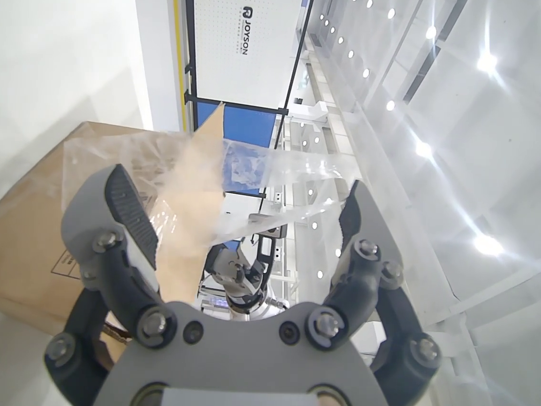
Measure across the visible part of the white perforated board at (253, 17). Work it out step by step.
Real span ≈ 92.7 cm
Edge pixels: (194, 9), (296, 23)
Span in the image = √((296 - 194)² + (23 - 9)²) = 103 px
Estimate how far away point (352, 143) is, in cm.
568.7
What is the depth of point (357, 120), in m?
5.712
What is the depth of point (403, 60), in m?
4.683
